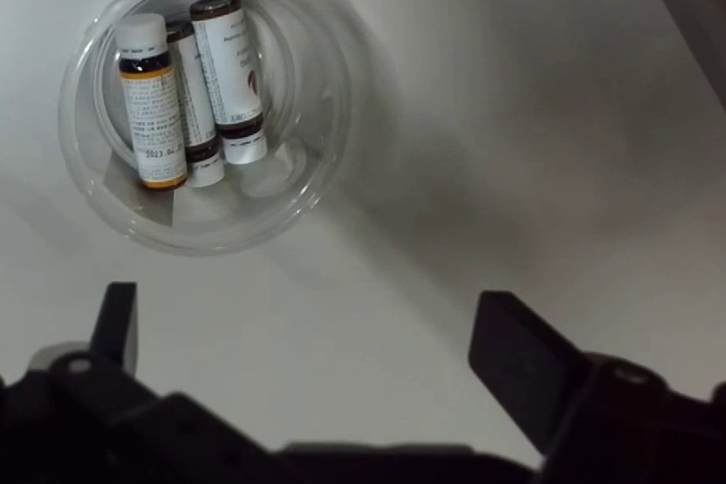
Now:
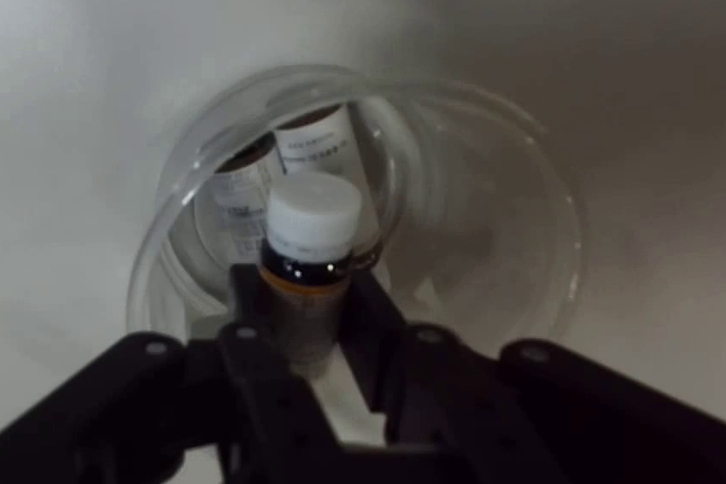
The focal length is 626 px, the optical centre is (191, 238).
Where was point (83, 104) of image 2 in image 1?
[56, 25]
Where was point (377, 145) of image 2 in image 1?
[258, 63]
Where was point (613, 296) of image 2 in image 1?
[443, 192]
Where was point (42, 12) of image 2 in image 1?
out of view
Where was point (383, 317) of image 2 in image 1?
on the gripper
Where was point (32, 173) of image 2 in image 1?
[21, 73]
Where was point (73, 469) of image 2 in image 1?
on the gripper
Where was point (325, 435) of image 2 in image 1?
on the gripper
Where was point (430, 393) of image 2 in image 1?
on the gripper
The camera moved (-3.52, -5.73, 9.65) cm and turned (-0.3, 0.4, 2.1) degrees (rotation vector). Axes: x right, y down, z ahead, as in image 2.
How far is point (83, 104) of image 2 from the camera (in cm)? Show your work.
Same point in image 1: (56, 25)
Lens distortion: small
Corrected for the turn = (56, 25) rotated by (0.3, -0.4, -2.1) degrees = (43, 26)
Parallax in y = 26 − 104 = -78 px
Pixels from centre = 26 − 238 = -212 px
Depth = (focal length × move down − pixels from centre × move ahead) / parallax = (626 × (-5.73) − (-212) × 9.65) / (-78) = (-3586.98 − (-2045.8)) / (-78) = -1541.18 / (-78) = 19.8 cm
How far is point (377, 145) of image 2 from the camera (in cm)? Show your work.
Same point in image 1: (258, 63)
Lens distortion: small
Corrected for the turn = (258, 63) rotated by (0.3, -0.4, -2.1) degrees = (247, 57)
Parallax in x = 247 − 377 = -130 px
Pixels from centre = 247 − 191 = 56 px
Depth = (focal length × move right − pixels from centre × move ahead) / parallax = (626 × (-3.52) − 56 × 9.65) / (-130) = (-2203.52 − 540.4) / (-130) = -2743.92 / (-130) = 21.1 cm
